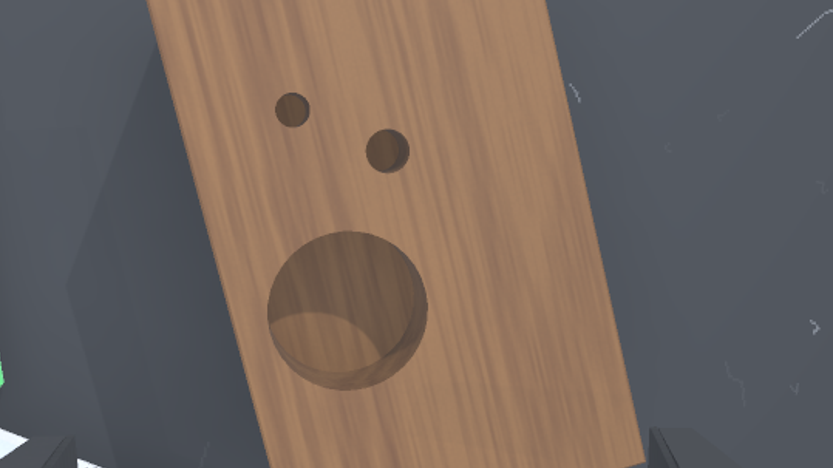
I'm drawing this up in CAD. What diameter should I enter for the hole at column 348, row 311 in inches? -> 1.2 inches
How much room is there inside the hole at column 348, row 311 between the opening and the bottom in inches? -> 0.6 inches
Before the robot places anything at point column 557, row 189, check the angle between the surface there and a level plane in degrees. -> 0 deg
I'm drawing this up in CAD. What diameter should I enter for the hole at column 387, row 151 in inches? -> 0.3 inches
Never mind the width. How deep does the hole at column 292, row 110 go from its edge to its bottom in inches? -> 0.5 inches
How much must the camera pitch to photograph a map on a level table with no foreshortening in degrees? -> 11 deg
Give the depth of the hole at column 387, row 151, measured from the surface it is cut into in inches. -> 0.5 inches
